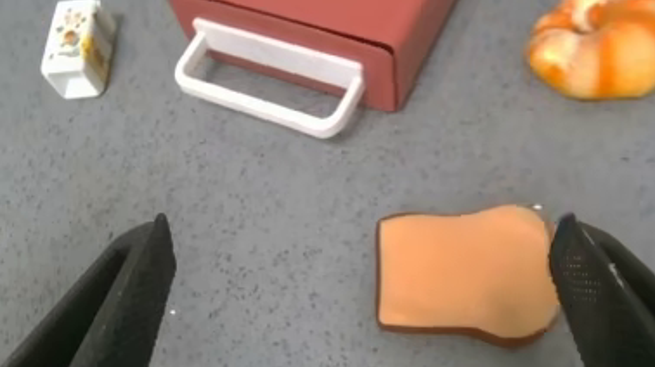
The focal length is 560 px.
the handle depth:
17.3 in
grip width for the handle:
2.4 in
